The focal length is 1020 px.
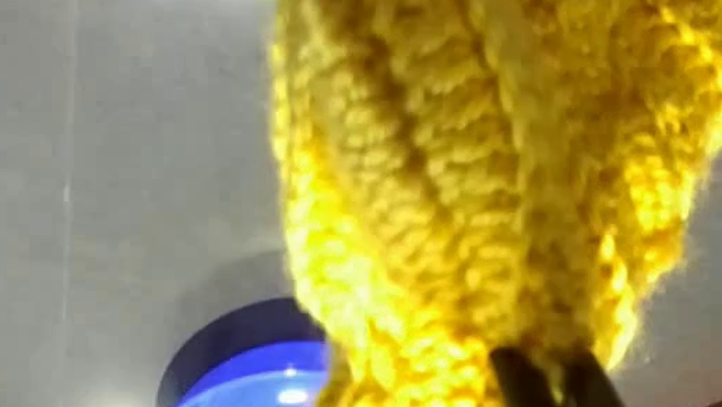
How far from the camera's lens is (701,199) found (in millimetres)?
404

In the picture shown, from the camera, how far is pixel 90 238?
0.406m

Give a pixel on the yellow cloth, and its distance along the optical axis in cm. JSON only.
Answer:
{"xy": [534, 91], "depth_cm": 16.7}

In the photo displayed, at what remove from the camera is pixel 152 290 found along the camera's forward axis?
419 millimetres

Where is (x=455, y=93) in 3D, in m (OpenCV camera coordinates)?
(0.015, -0.018, 0.169)

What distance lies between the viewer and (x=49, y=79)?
37.4cm

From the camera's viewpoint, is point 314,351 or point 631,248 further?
point 314,351

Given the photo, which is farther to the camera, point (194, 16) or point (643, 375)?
point (643, 375)

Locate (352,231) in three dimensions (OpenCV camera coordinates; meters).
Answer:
(-0.001, 0.005, 0.180)

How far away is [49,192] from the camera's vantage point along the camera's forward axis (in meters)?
0.396

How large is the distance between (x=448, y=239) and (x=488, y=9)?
0.037m

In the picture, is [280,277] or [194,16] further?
[280,277]

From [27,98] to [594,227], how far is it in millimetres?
266

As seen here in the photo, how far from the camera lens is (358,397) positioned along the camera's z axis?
0.177 metres

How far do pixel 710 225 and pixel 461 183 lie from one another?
0.890ft

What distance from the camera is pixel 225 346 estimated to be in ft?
1.403

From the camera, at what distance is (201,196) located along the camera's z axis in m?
0.397

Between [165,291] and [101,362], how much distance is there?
0.048 m
